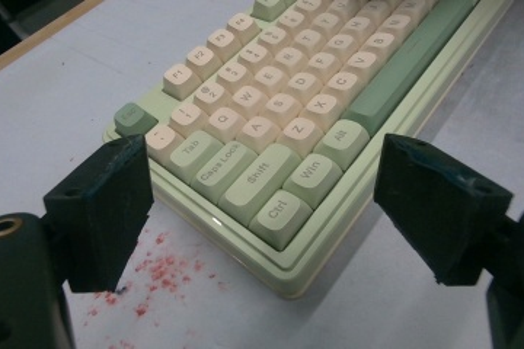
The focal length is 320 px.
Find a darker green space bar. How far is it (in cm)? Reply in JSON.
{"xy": [370, 109], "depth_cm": 15.0}
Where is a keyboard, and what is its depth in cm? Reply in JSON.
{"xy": [320, 74], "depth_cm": 17.1}
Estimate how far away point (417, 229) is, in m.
0.088
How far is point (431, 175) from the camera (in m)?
0.082
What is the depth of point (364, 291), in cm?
13.1
